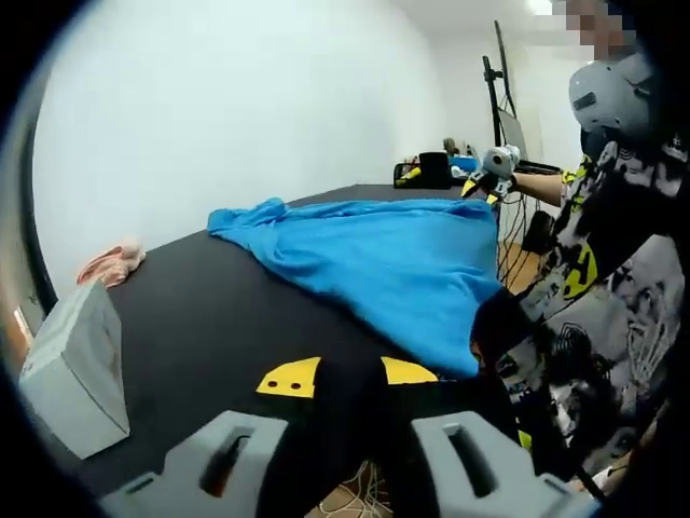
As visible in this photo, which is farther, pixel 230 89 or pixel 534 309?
pixel 230 89

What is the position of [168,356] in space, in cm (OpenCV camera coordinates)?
(-13.5, 7.3, 11.8)

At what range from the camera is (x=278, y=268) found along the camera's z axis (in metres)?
0.24

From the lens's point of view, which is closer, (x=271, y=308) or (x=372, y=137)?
(x=271, y=308)

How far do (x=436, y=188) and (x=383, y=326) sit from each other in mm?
795

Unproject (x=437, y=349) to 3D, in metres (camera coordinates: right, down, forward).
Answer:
(0.050, 0.051, 0.116)

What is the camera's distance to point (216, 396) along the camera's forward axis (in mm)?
93

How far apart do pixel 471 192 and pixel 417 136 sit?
136.1 cm

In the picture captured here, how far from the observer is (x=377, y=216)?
415mm

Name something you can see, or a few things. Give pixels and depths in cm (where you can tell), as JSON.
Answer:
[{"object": "black table", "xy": [205, 313], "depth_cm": 17.4}, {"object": "white wall", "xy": [237, 97], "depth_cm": 55.1}, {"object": "grey box", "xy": [67, 369]}, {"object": "pink rag", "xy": [110, 261]}]

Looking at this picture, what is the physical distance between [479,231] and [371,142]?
1016 mm

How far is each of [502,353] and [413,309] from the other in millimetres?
272

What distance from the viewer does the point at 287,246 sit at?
0.31 m

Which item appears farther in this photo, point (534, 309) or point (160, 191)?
point (160, 191)

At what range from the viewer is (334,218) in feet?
1.45

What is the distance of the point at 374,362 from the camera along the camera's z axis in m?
0.12

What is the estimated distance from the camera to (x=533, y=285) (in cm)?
30.7

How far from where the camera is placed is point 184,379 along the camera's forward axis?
10.1 centimetres
